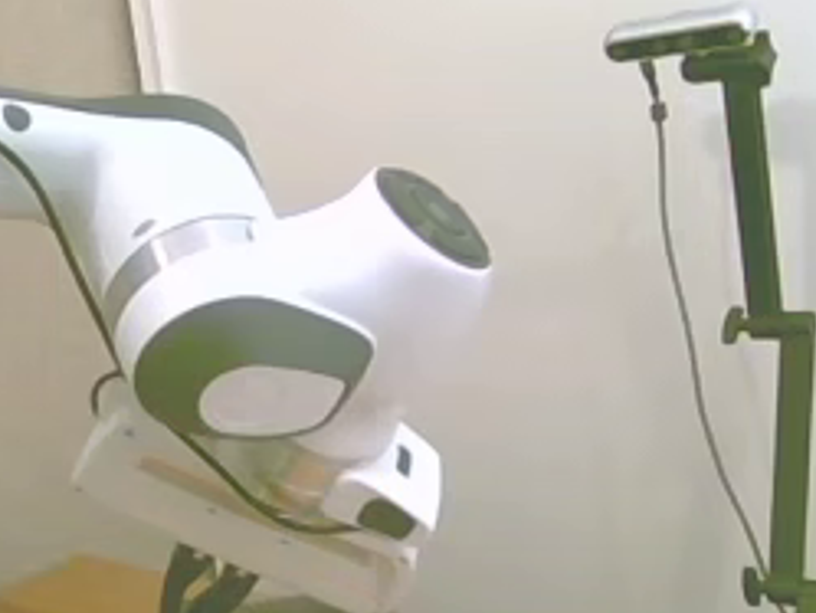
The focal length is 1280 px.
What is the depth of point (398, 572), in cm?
71.5
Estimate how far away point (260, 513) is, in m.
0.714
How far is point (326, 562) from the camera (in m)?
0.726
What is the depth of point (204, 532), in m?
0.726
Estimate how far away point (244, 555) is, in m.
0.733
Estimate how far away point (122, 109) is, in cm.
61.1
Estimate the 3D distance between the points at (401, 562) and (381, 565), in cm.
1.6
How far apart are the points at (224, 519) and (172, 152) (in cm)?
21.9
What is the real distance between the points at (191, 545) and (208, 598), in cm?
4.4
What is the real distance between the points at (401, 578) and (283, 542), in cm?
6.9
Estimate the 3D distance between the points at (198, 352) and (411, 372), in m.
0.119
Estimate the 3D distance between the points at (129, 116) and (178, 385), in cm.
14.3
